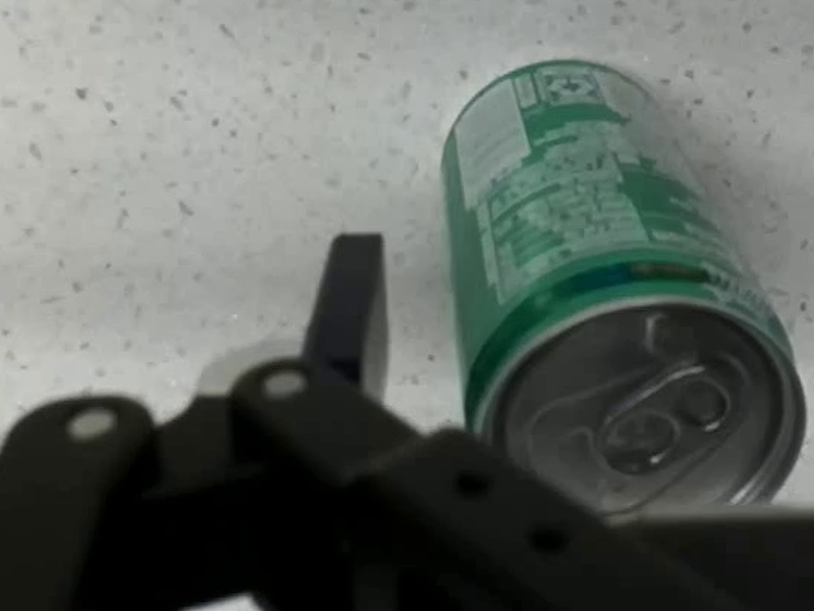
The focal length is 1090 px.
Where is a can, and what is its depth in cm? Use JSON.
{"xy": [632, 385], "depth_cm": 17.5}
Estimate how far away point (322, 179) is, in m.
0.267
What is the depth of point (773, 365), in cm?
17.5
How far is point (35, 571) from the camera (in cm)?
8.6
